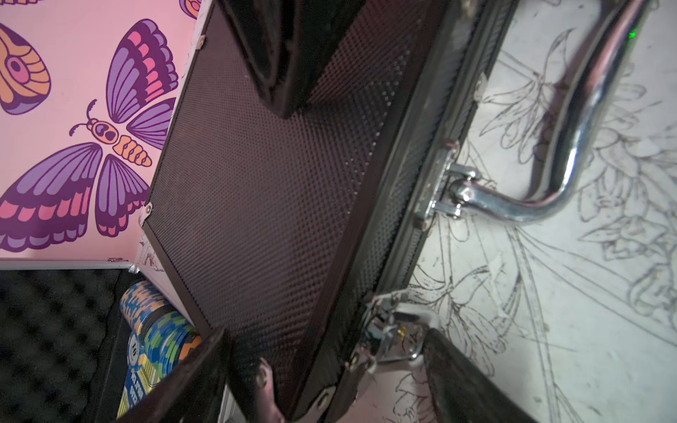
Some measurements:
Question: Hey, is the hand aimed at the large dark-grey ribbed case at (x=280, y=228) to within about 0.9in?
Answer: no

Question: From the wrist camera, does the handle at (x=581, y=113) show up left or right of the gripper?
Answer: right

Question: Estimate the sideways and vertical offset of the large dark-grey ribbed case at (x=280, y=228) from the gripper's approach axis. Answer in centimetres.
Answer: left: 1.9 and up: 3.9

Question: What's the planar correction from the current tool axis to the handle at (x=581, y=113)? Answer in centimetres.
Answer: right: 9.3 and up: 7.8

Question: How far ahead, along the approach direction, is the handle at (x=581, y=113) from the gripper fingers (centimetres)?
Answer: 2.9

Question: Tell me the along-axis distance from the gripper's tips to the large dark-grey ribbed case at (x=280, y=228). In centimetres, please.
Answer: 1.8

